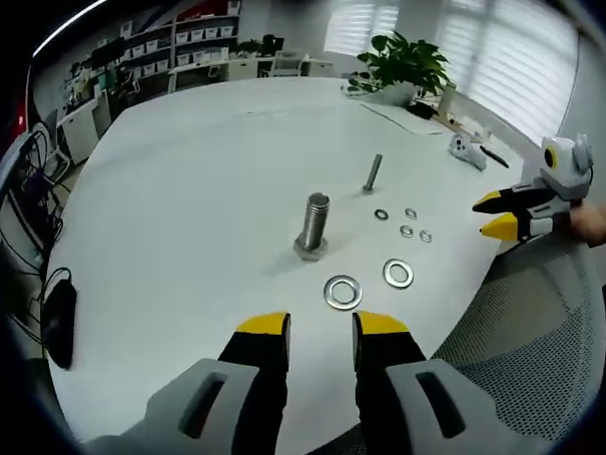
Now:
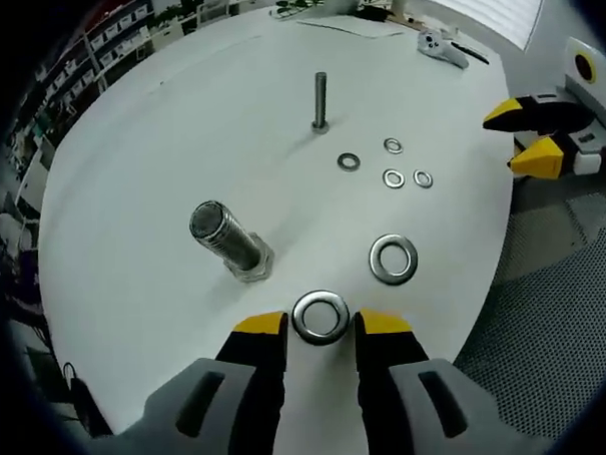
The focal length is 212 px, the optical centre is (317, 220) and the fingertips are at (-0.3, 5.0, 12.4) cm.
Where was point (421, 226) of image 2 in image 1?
[419, 262]
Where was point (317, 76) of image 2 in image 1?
[376, 157]
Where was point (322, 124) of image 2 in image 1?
[369, 188]
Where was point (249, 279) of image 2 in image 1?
[309, 257]
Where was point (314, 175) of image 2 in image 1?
[358, 216]
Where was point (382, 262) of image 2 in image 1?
[391, 273]
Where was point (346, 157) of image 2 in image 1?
[380, 212]
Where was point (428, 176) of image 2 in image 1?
[429, 236]
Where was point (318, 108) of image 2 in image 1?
[370, 177]
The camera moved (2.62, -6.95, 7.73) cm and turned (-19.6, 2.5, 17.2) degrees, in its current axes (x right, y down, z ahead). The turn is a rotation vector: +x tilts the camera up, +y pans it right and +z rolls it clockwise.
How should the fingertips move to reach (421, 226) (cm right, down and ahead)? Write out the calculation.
Same point in image 1: (419, 262)
Lens distortion: small
Without the rotation = (419, 262) rotated by (19.6, -2.5, -17.2) degrees = (406, 159)
Shift in y = 159 - 226 = -67 px
Pixels from centre = 159 - 220 = -61 px
Depth = (focal length · move down - pixels from centre · move ahead) / shift = (212 · (-6.95) - (-61) · 7.73) / (-67) = (-1473.4 - (-471.53)) / (-67) = -1001.87 / (-67) = 15.0 cm
Right of the camera ≈ 8.1 cm
Down from the camera ≈ 0.5 cm
Offset = (right, down, depth) - fingertips = (8.1, 0.5, 15.0) - (-0.3, 5.0, 12.4) = (8.4, -4.5, 2.6) cm
If I closed now, would that point be between the fingertips? no
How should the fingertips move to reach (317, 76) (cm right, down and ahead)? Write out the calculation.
Same point in image 1: (376, 157)
Lens distortion: too large to triangulate
Estimated depth ≈ 13.8 cm
Right of the camera ≈ 0.0 cm
Down from the camera ≈ -11.2 cm
Offset = (right, down, depth) - fingertips = (0.0, -11.2, 13.8) - (-0.3, 5.0, 12.4) = (0.3, -16.2, 1.4) cm
If I closed now, would that point be between the fingertips? no
